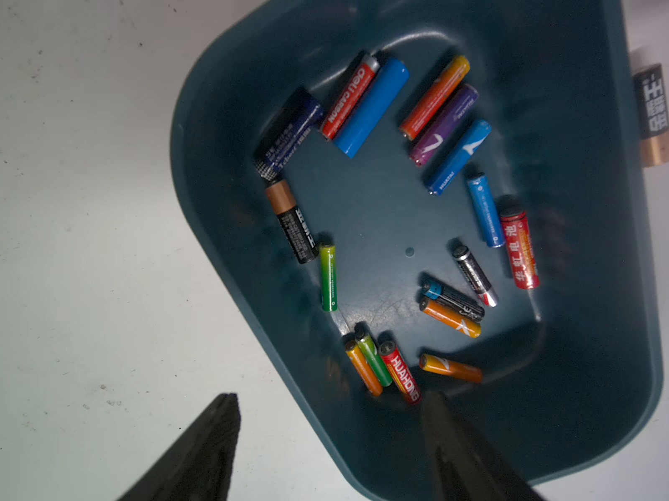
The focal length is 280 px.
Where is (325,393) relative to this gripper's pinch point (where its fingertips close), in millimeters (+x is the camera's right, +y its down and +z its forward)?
(-5, 26, 64)

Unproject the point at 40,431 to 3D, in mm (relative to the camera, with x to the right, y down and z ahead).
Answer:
(-252, 145, 242)

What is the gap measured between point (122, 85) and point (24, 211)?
0.106 metres

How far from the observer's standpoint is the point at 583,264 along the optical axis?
5.83 inches

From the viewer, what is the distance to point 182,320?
0.203m

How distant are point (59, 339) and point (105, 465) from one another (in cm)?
12.6

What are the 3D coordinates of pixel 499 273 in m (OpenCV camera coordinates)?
(0.109, 0.014, 0.185)

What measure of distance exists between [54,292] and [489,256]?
30.0cm

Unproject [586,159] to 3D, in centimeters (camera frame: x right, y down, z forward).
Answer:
(10.9, -3.7, 12.1)

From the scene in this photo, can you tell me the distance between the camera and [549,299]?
0.603 ft

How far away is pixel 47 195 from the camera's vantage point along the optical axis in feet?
0.578

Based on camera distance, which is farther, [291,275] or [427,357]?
[427,357]

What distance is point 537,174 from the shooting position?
150 mm

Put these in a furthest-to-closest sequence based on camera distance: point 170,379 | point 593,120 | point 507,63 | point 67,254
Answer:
point 170,379 → point 67,254 → point 507,63 → point 593,120

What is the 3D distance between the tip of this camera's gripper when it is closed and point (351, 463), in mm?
89

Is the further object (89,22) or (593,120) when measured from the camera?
(89,22)

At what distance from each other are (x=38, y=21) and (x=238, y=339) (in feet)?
0.670

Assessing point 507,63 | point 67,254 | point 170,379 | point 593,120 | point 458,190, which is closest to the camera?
point 593,120

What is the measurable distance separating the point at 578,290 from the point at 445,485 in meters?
0.138

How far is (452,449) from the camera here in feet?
0.245

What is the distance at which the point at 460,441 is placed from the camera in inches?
2.77

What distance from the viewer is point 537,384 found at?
7.43 inches

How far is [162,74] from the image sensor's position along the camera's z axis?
154 mm

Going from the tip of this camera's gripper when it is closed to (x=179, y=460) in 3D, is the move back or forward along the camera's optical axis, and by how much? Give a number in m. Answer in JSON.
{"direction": "back", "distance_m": 0.030}

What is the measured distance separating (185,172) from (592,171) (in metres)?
0.169

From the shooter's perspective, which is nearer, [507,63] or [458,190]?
[507,63]

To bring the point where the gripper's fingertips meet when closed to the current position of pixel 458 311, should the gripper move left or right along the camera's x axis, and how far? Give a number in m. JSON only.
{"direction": "right", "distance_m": 0.081}
